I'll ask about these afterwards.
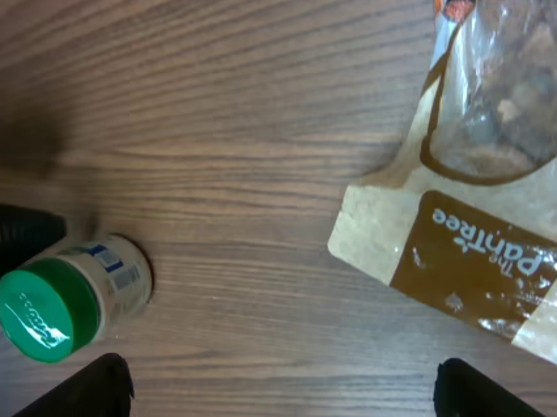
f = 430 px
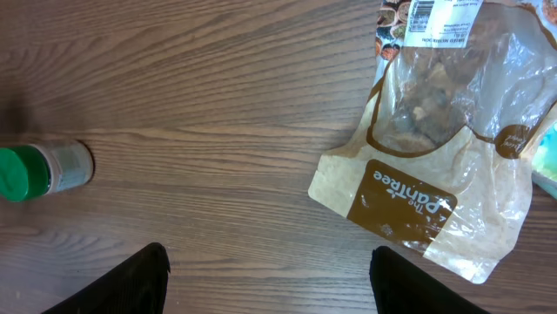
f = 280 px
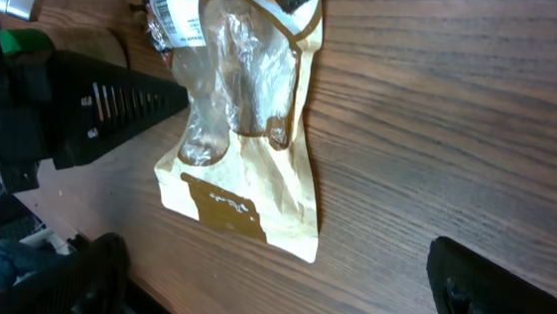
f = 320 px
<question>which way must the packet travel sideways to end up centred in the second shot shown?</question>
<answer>left</answer>
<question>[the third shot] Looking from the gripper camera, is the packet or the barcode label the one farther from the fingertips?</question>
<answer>the barcode label</answer>
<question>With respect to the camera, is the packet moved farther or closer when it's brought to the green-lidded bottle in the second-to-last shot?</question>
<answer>farther</answer>
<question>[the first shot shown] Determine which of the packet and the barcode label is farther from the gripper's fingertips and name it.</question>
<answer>the barcode label</answer>
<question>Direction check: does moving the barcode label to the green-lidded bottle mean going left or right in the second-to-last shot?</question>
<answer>left</answer>
